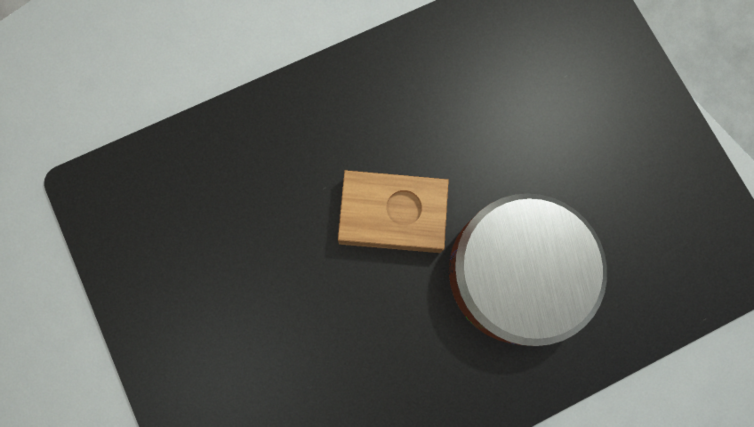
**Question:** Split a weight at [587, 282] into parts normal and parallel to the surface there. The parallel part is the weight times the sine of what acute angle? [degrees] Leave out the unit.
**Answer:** 0

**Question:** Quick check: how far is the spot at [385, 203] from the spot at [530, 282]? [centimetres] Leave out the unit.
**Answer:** 9.3

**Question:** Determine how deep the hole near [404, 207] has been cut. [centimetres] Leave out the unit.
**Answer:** 0.5

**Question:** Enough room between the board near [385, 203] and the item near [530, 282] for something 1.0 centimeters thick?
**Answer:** No.

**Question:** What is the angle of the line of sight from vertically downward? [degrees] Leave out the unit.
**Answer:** 11

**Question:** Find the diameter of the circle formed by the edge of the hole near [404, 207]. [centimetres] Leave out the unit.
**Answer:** 2.1

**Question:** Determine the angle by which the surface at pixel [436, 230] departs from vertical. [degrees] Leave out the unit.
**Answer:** 90

